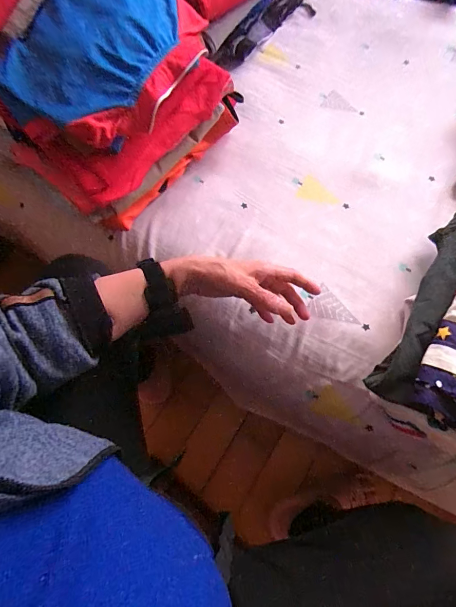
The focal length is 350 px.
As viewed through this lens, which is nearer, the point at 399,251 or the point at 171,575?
the point at 171,575

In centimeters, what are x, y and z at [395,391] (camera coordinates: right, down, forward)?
(19.7, 10.3, 40.3)

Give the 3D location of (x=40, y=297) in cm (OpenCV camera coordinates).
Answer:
(-19.3, -0.7, 38.3)

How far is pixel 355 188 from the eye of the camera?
0.582m

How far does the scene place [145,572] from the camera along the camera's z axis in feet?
0.841

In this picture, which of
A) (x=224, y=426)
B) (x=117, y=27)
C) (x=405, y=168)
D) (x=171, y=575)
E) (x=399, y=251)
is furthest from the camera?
(x=224, y=426)

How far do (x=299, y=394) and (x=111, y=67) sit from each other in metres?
0.506

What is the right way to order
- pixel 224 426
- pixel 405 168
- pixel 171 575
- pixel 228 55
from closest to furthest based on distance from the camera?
pixel 171 575, pixel 405 168, pixel 228 55, pixel 224 426

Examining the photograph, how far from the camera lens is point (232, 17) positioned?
645mm

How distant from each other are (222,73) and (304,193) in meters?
0.225

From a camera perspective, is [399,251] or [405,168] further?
[405,168]

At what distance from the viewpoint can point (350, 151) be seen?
2.016ft

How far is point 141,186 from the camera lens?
518mm

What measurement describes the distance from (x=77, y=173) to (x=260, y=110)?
1.227 feet

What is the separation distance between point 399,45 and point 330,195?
0.393 m

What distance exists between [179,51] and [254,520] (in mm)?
844

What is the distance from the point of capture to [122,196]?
0.503 metres

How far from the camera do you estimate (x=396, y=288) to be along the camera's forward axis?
0.512 m

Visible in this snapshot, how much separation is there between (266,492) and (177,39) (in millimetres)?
831

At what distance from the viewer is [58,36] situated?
443mm

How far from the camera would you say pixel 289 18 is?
2.345 ft

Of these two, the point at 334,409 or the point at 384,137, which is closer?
the point at 334,409

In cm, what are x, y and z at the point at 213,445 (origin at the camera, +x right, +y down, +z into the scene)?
(-3.1, 32.7, 83.4)
